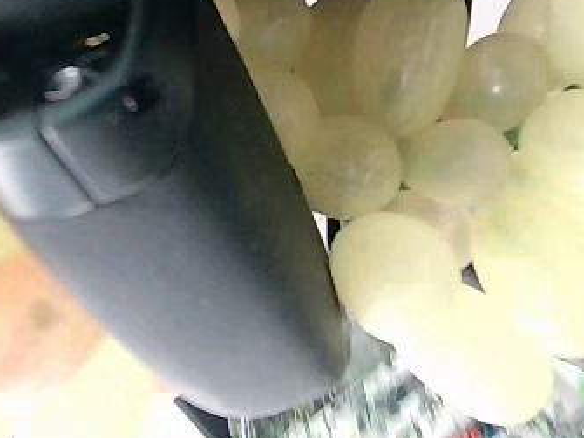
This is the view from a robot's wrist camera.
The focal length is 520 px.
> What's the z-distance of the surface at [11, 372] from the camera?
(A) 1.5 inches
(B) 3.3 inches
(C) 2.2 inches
B
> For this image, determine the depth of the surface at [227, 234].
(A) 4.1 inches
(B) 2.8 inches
B
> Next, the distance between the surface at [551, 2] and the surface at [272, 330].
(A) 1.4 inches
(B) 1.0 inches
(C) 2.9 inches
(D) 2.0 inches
C
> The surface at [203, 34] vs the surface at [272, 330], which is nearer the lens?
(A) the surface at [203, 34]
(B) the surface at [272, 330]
A
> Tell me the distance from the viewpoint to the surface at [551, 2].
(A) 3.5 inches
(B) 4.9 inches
A
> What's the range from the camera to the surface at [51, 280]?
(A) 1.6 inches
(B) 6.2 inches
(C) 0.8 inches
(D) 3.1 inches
D
